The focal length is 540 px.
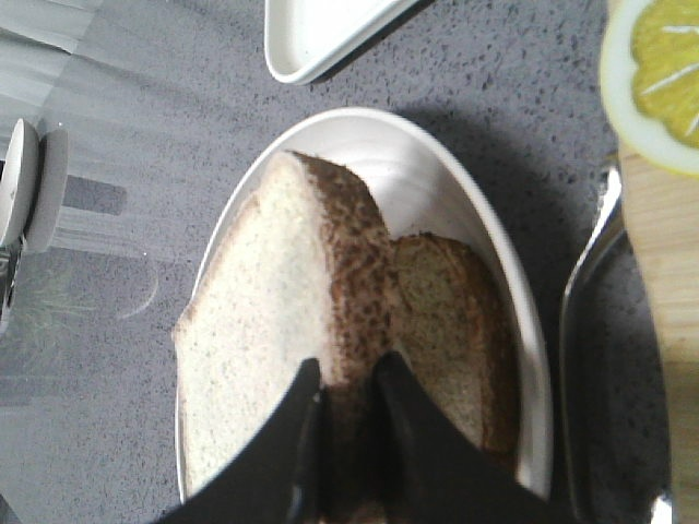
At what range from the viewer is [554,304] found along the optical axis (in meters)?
0.139

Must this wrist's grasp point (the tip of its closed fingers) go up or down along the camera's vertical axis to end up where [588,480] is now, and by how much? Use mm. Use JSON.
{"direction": "down", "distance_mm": 21}

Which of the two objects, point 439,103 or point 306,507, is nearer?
point 306,507

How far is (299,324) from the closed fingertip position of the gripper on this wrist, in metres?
0.021

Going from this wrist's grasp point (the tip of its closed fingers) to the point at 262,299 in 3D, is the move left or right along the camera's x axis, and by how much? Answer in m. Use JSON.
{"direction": "left", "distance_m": 0.025}

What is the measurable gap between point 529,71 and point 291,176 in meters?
0.082

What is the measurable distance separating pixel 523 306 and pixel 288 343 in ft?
0.179

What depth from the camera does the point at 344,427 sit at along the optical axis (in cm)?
9.4

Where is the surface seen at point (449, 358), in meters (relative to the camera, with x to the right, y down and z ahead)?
(0.027, 0.028, 0.138)

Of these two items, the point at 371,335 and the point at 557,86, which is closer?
the point at 371,335

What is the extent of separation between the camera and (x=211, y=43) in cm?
35.4

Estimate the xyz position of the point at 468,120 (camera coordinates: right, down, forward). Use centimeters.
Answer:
(3.9, -4.2, 17.4)

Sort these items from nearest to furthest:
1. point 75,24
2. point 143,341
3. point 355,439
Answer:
point 355,439 < point 143,341 < point 75,24

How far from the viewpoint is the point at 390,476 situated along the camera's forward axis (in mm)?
90

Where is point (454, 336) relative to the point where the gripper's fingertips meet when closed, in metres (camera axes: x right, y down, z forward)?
(0.025, -0.010, 0.021)

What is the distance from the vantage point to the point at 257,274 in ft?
0.482

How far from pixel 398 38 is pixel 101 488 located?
353 mm

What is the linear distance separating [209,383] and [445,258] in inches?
3.46

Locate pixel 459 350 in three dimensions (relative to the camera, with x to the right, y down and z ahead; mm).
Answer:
(29, 26, 136)

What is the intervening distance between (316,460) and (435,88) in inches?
5.54

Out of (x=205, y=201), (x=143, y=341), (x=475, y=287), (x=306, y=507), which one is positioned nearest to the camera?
(x=306, y=507)

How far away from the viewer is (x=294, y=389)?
0.097 meters

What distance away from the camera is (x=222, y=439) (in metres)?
0.162

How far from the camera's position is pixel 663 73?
113 mm

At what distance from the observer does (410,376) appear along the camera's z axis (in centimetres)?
10.0

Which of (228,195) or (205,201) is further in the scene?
(205,201)

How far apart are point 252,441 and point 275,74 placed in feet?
0.658
